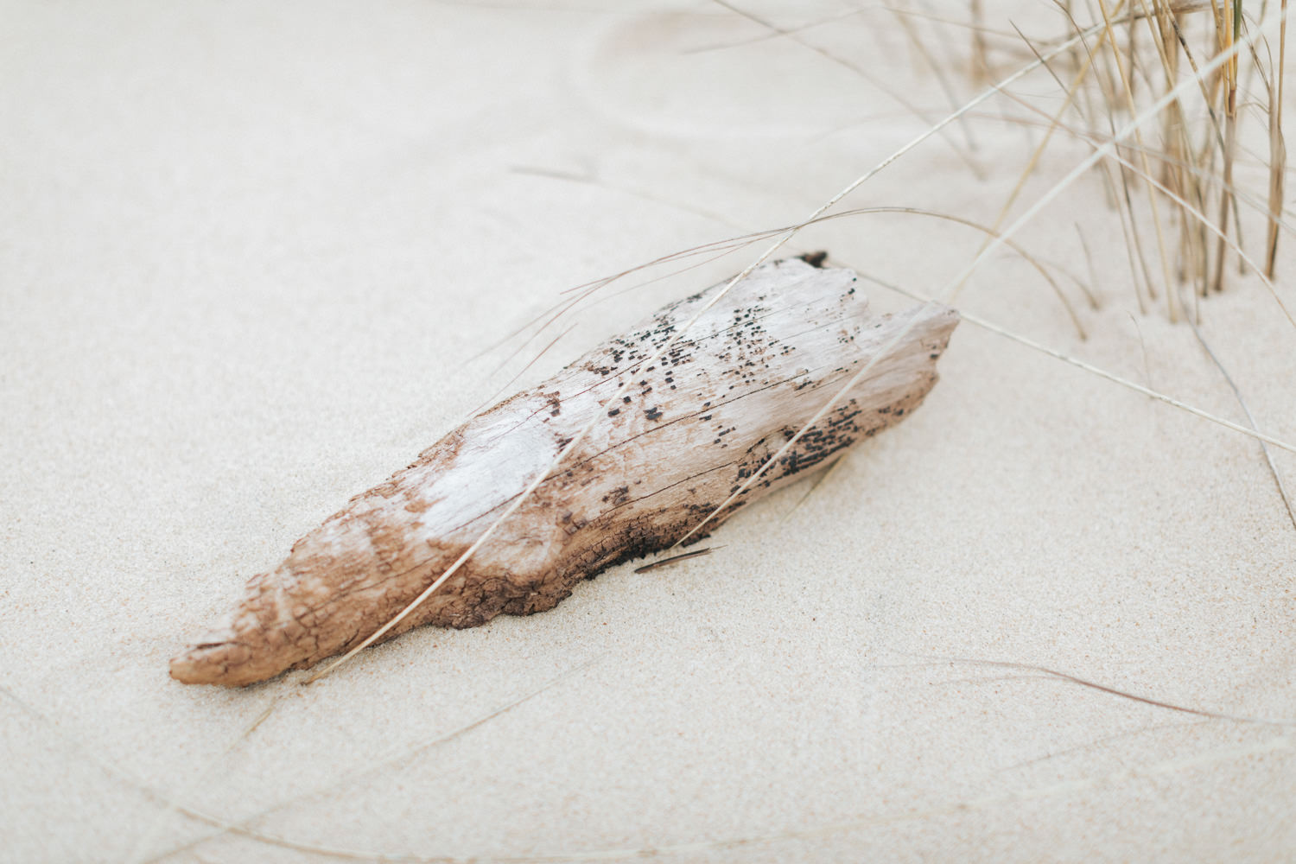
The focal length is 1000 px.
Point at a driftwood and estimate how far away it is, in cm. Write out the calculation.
Position in the image: (599, 479)
Edge pixels: (171, 674), (949, 311)
Apparent span = √((949 − 171)² + (674 − 311)²) = 859 px
True span ≈ 28.0 cm
Distance = focal length × true span ÷ apparent span = 1000 × 28.0 ÷ 859 = 32.6 cm
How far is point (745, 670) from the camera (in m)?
0.325
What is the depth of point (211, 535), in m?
0.356
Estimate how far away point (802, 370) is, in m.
0.335
